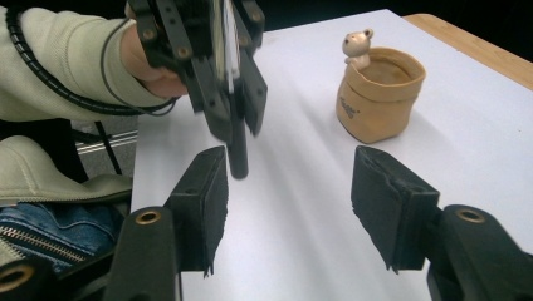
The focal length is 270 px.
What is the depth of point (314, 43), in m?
0.48
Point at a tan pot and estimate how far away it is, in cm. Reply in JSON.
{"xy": [380, 88], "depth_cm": 25.1}
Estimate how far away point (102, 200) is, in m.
0.30
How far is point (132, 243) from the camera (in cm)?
6.1
